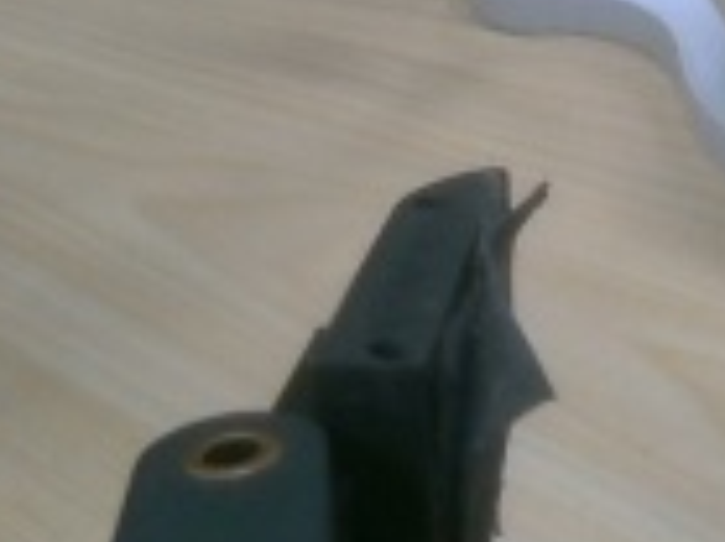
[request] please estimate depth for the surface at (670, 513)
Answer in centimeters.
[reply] roughly 20.7 centimeters
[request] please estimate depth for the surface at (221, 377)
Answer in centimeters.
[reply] roughly 27.1 centimeters
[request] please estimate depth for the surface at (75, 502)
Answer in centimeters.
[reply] roughly 25.5 centimeters
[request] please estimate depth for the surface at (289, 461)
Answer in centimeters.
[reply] roughly 7.1 centimeters
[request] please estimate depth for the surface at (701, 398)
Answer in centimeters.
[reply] roughly 22.5 centimeters
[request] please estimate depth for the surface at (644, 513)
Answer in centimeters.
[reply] roughly 20.9 centimeters
